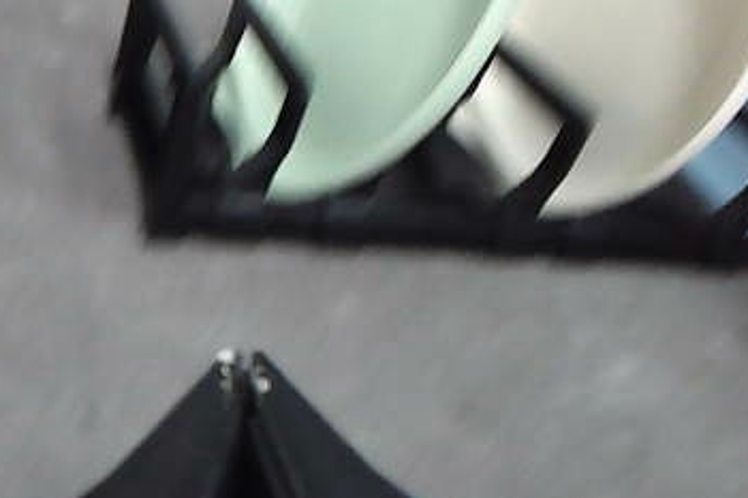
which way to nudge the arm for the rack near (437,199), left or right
right
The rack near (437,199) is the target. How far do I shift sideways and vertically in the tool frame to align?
right by 10.1 centimetres and down by 11.0 centimetres
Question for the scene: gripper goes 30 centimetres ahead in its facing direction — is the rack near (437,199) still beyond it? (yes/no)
yes
